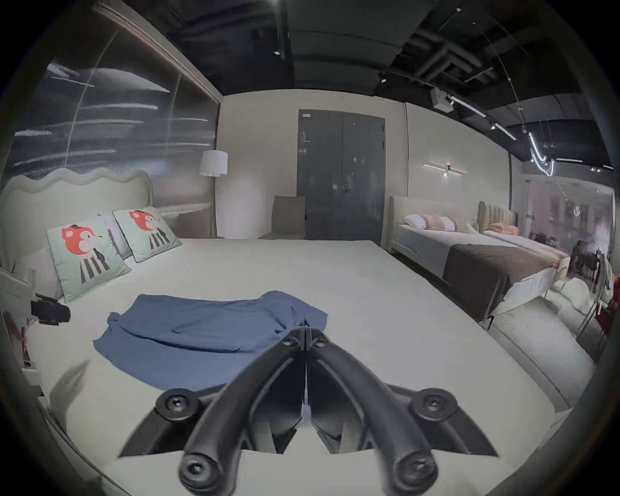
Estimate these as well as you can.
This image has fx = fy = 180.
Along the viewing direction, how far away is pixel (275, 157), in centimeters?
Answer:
260.8 cm
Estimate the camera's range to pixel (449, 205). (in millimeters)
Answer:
2672 mm
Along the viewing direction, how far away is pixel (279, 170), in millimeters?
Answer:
2664 mm
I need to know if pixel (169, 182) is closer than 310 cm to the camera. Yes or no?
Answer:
yes
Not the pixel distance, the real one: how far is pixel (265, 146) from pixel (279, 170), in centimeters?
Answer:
47.8 cm
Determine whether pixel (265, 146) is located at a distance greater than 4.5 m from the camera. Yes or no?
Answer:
no
